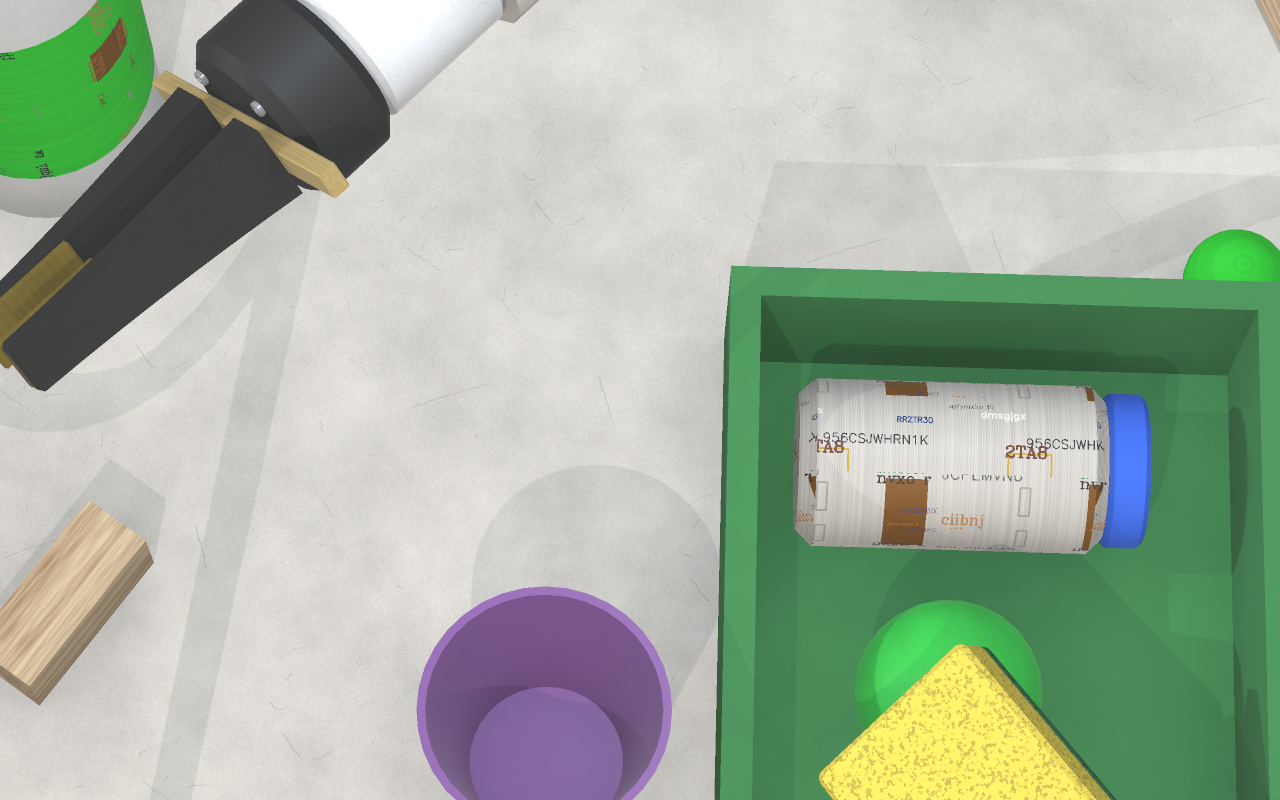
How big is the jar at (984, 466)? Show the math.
True size: about 12.8 cm
Edges: (793, 461), (1151, 472)
Size in the image = sqrt((1151 - 793)^2 + (472 - 461)^2) = 358 px
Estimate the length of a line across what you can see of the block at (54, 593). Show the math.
True size: about 3.4 cm
Edges: (29, 573), (99, 629)
Size in the image = sqrt((99 - 29)^2 + (629 - 573)^2) = 90 px
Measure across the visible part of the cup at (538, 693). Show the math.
True size: about 8.7 cm
Edges: (418, 693), (670, 693)
Size in the image = 670 - 418 = 252 px
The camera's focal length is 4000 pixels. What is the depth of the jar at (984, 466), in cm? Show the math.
Depth = focal length * true size / size in the image = 4000 * 12.8 / 358 = 143.0 cm
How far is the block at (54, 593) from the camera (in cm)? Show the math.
Depth = focal length * true size / size in the image = 4000 * 3.4 / 90 = 151.1 cm
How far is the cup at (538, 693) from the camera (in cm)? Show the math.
Depth = focal length * true size / size in the image = 4000 * 8.7 / 252 = 138.1 cm
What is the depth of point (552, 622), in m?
1.409
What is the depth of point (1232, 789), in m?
1.450
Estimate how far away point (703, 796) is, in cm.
145.0
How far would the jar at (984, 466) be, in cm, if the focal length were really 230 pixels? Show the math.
Depth = focal length * true size / size in the image = 230 * 12.8 / 358 = 8.2 cm
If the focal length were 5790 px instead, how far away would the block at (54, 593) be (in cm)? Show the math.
Depth = focal length * true size / size in the image = 5790 * 3.4 / 90 = 218.7 cm
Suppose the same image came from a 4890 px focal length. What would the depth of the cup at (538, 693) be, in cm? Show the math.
Depth = focal length * true size / size in the image = 4890 * 8.7 / 252 = 168.8 cm
